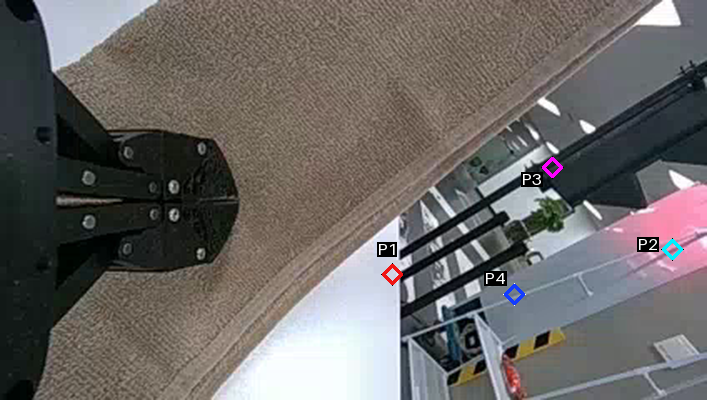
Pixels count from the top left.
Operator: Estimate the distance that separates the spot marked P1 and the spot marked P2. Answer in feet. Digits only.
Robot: 6.8
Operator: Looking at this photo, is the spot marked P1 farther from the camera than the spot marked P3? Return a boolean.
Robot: false
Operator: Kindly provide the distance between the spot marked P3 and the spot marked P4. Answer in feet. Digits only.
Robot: 3.1
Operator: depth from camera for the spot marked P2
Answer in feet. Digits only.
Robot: 6.0
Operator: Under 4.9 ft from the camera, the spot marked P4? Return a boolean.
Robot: false
